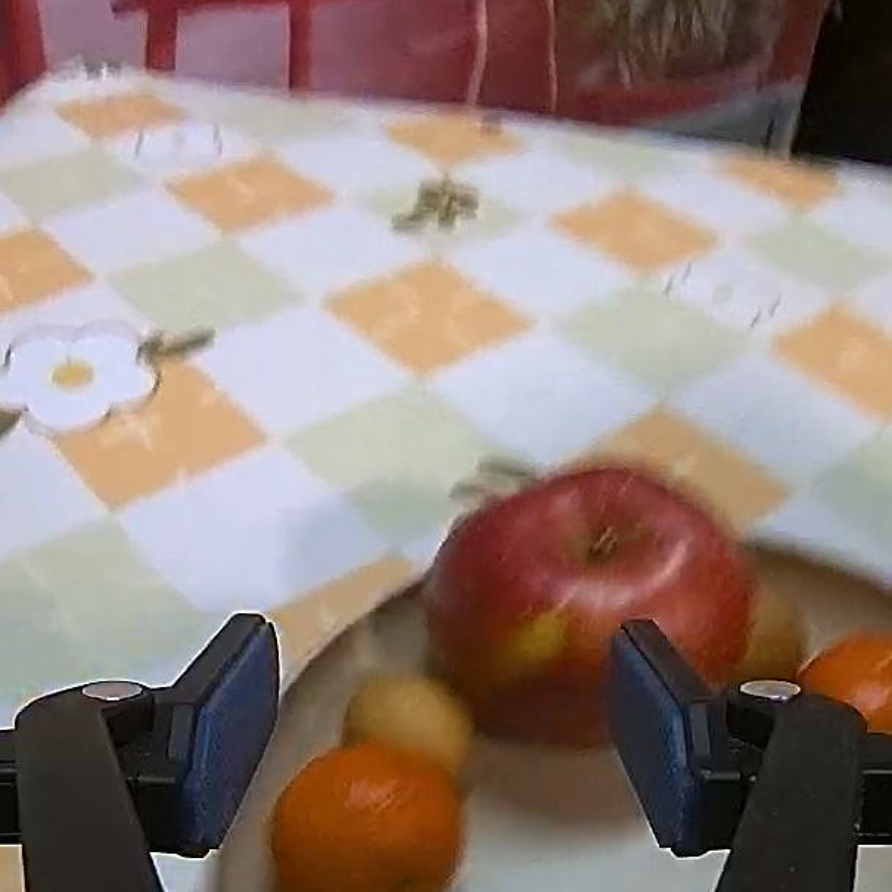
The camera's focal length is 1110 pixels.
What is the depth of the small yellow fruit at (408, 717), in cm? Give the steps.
Actual size ≈ 2.7 cm
Edge pixels: (350, 699), (473, 737)
Size in pixels = √((473 - 350)² + (737 - 699)²) = 129 px
Depth = focal length × actual size / size in pixels = 1110 × 2.7 / 129 = 23.2 cm
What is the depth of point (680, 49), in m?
1.20
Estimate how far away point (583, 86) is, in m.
1.14
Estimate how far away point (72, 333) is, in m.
0.37
